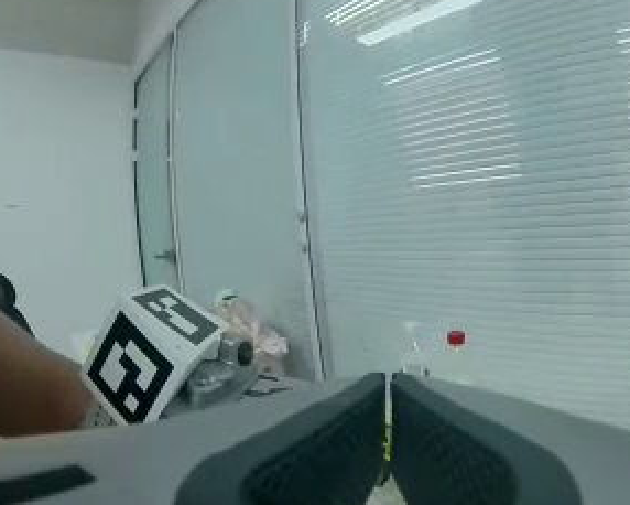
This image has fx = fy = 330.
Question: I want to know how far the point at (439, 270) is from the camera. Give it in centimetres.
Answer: 76.3 cm

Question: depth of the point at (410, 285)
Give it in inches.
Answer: 32.6 in

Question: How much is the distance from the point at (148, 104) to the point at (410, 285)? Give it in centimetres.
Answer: 232.1 cm

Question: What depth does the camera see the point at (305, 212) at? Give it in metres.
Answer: 1.065 m

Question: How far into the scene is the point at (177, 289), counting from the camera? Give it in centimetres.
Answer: 206.2 cm

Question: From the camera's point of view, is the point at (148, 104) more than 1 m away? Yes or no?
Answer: yes

